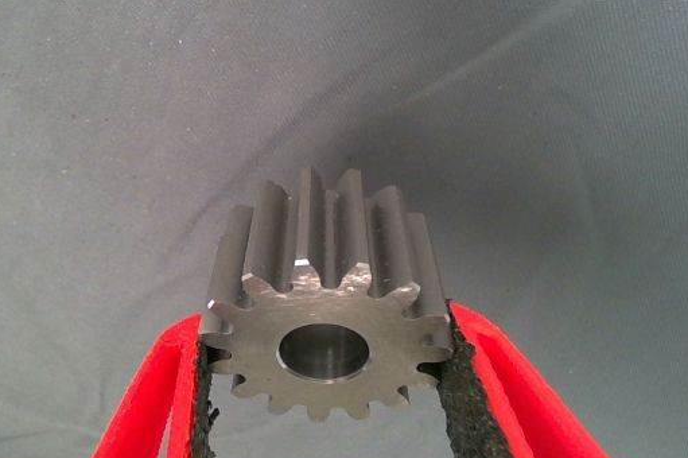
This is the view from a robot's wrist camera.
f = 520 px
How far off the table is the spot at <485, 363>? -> 10.5 centimetres.
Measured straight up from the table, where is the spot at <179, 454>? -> 12.2 centimetres.
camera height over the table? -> 16.0 centimetres.
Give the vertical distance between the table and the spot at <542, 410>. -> 11.2 centimetres.
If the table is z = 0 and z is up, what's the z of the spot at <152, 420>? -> 11.2 centimetres.
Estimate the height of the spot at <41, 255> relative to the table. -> 0.0 centimetres.
